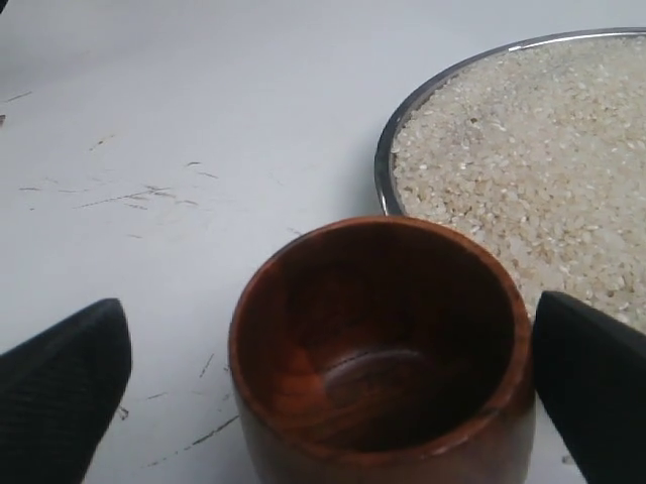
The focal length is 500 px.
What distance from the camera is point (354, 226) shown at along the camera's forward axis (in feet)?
0.417

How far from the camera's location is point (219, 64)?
1.406ft

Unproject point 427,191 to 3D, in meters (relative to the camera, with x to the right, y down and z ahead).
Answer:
(0.043, -0.012, 0.205)

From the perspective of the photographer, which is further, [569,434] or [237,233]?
[237,233]

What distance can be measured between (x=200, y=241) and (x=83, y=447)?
177 millimetres

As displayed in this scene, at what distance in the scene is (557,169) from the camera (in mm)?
198

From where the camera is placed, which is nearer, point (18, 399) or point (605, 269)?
point (18, 399)

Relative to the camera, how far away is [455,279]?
12.1 cm

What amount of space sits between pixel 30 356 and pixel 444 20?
0.425 m

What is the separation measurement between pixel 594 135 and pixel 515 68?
2.83 inches

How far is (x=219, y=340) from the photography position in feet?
0.689

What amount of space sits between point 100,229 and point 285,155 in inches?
4.50

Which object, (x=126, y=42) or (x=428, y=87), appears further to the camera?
(x=126, y=42)

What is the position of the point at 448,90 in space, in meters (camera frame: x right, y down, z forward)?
(0.065, -0.068, 0.258)

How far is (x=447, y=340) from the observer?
0.132m

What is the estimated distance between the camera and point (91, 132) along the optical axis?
368 mm

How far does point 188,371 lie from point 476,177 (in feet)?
0.459

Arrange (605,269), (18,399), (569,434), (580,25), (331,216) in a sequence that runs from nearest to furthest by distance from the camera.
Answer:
(18,399)
(569,434)
(605,269)
(331,216)
(580,25)

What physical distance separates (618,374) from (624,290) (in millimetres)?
93

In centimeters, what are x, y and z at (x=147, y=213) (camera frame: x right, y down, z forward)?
(-10.0, -0.4, 28.5)

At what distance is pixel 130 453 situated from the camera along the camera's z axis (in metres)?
0.179

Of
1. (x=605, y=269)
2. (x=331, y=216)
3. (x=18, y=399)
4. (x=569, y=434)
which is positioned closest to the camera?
(x=18, y=399)

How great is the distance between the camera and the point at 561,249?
6.86 inches
